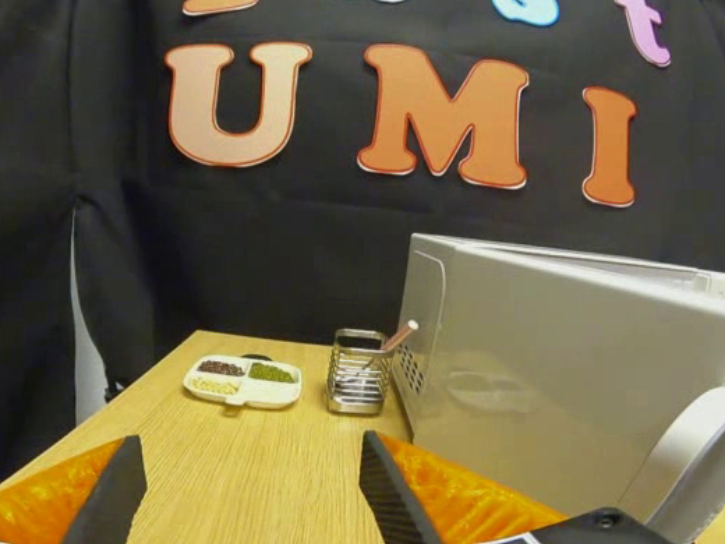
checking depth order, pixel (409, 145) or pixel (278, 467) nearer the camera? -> Pixel (278, 467)
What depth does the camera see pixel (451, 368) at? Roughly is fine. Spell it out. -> Forty-four centimetres
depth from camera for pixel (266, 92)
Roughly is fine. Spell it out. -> Eighty-six centimetres
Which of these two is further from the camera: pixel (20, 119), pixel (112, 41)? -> Pixel (112, 41)
